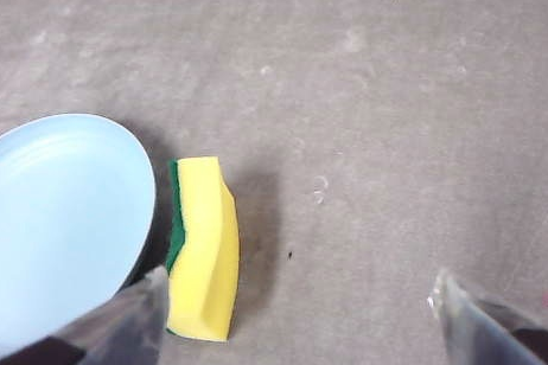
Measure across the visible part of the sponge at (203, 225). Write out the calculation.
True span ~ 10.7 cm
Edge pixels: (200, 337), (206, 157)
Span in the image = sqrt((206 - 200)**2 + (337 - 157)**2) = 180 px
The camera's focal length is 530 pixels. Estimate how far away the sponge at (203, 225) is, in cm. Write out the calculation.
Distance from the camera = focal length * true span / span in the image = 530 * 10.7 / 180 = 31.5 cm
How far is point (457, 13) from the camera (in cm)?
41.9
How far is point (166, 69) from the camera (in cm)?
46.6
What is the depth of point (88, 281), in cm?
37.4
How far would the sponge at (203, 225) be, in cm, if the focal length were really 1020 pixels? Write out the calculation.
Distance from the camera = focal length * true span / span in the image = 1020 * 10.7 / 180 = 60.6 cm
